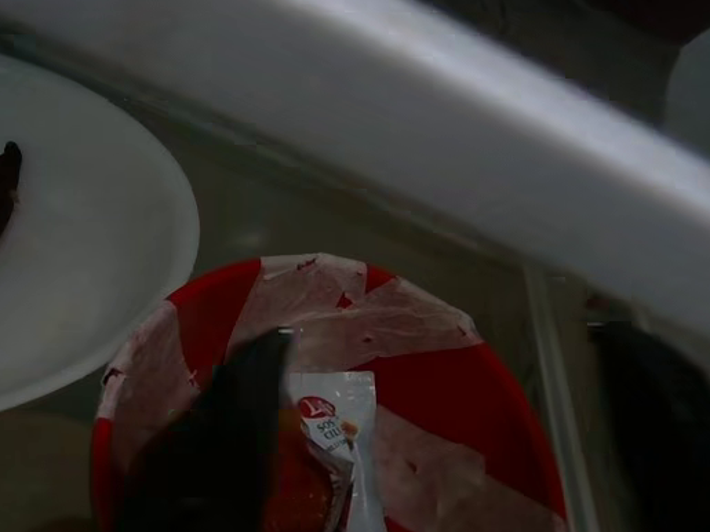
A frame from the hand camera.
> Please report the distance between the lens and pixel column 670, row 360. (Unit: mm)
83 mm
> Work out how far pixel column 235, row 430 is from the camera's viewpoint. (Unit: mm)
83 mm
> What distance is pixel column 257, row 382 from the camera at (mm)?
93 mm
